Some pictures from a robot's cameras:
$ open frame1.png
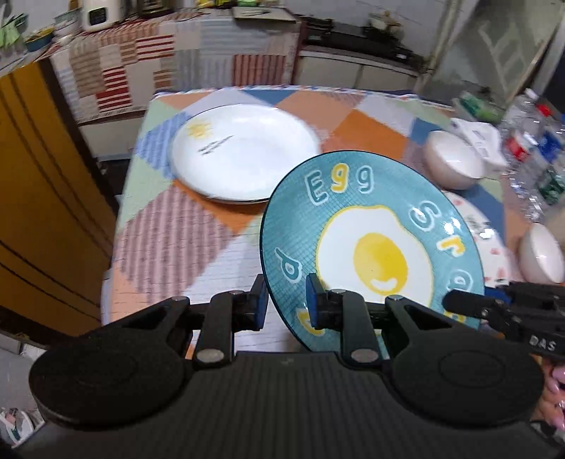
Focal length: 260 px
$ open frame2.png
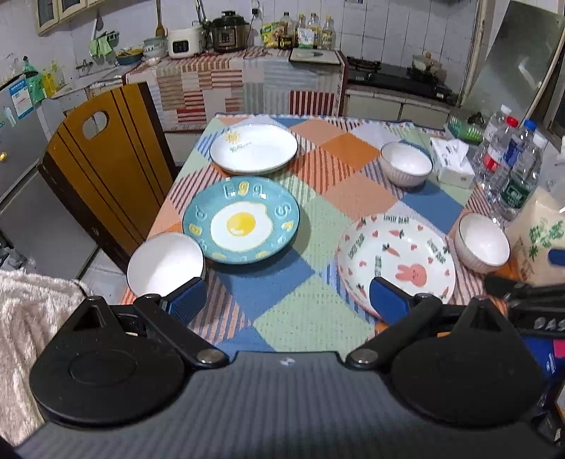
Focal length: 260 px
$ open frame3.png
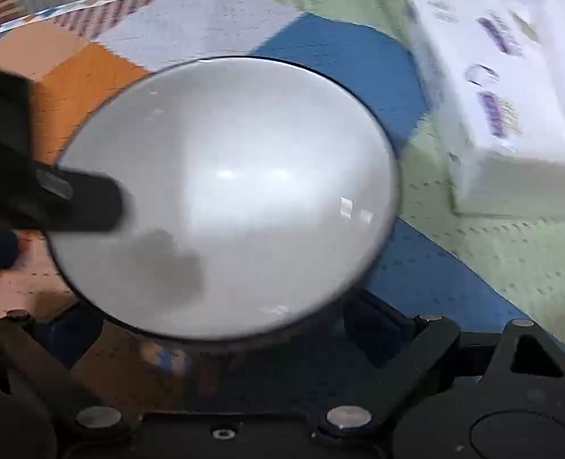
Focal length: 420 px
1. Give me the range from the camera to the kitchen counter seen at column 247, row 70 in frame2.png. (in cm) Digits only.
124.4
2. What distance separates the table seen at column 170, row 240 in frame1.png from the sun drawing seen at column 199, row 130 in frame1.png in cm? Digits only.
17.4
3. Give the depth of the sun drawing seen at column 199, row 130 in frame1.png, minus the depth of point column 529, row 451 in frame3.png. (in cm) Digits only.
30.5
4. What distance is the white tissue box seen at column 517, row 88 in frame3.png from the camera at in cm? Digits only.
16.7
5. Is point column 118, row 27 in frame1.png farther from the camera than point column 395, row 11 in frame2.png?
no
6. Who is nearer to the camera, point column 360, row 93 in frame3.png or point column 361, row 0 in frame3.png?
point column 360, row 93 in frame3.png
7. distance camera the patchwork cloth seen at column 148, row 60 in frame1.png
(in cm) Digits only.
88.8
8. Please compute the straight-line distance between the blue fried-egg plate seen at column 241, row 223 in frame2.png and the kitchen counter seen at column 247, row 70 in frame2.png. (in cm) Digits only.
112.9
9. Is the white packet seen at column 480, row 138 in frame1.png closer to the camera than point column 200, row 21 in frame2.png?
yes
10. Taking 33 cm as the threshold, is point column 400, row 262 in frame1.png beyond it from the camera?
no
